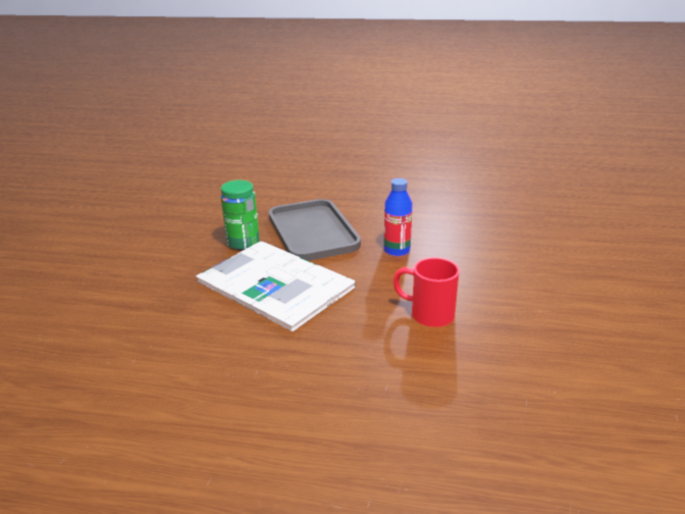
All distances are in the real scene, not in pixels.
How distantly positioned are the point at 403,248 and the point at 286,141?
0.727 metres

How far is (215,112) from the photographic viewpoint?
2.005m

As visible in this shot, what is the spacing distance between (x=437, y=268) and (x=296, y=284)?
0.255 m

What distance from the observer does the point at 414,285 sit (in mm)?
964

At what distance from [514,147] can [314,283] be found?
2.893 feet

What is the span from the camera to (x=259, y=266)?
1120 millimetres

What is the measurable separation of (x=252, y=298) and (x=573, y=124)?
127.5cm

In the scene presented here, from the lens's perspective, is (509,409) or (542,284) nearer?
(509,409)

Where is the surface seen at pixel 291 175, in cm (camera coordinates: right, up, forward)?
(-13.2, 20.7, 152.5)

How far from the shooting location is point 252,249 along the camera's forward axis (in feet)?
3.863

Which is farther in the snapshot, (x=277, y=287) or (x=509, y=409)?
(x=277, y=287)

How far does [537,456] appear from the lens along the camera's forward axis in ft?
2.433

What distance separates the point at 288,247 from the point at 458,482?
0.597m

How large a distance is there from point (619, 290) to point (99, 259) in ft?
3.216

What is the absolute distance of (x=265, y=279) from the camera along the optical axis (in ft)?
3.544

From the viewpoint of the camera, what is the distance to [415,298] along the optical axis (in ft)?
3.181

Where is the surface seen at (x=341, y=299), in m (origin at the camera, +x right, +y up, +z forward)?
(-0.001, -0.074, 1.044)

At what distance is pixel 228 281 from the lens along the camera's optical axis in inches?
42.39

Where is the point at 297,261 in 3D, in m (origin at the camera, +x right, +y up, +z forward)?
(-0.087, -0.009, 1.134)

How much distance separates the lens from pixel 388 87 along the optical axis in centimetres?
224.6
